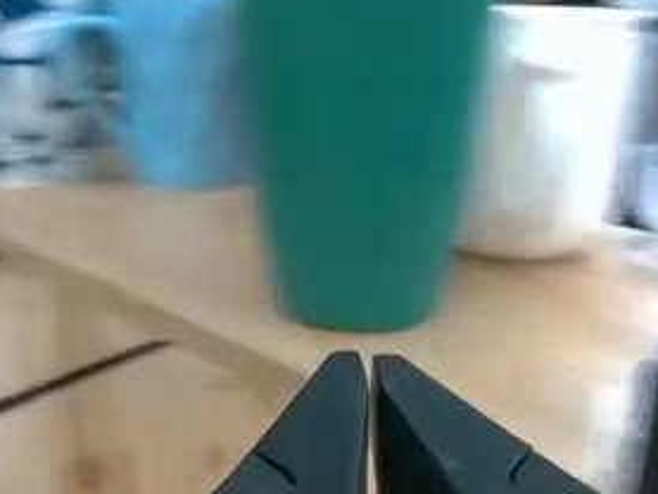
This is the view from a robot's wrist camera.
> What distance is the spot at pixel [252, 32] from the camera at? Roughly is fine.
211 mm
> camera to the spot at pixel [110, 29] longer than camera to the spot at pixel [628, 245]? (Y/N)
Y
> Report the point-to-point distance between the spot at pixel [424, 383] and the spot at pixel [628, 245]. Roughly is fine.
237 mm
> What is the Euclidean distance between the spot at pixel [252, 32] and the spot at pixel [110, 29]? Roughly is fine.
184 mm
> Measure the straight-line distance from the spot at pixel [20, 53] to the spot at pixel [654, 471]. Roughly is fine.
327 mm
